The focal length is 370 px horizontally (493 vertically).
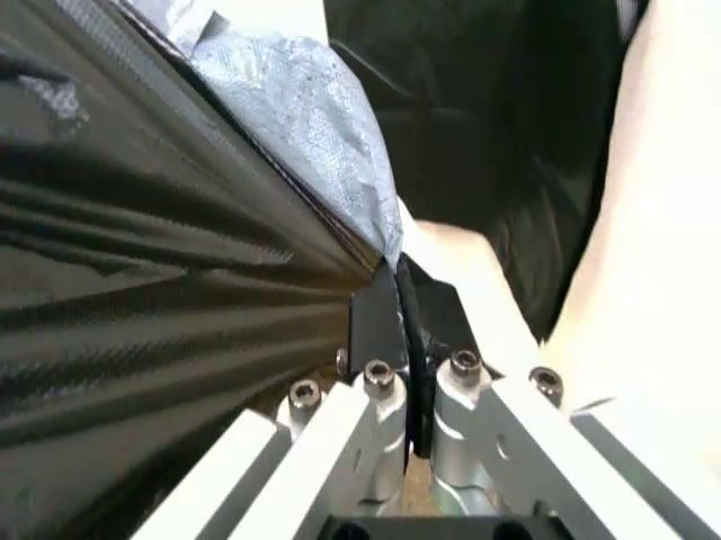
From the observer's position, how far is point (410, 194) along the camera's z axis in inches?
17.60

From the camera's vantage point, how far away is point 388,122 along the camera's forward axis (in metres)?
0.401

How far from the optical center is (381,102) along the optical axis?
388 mm

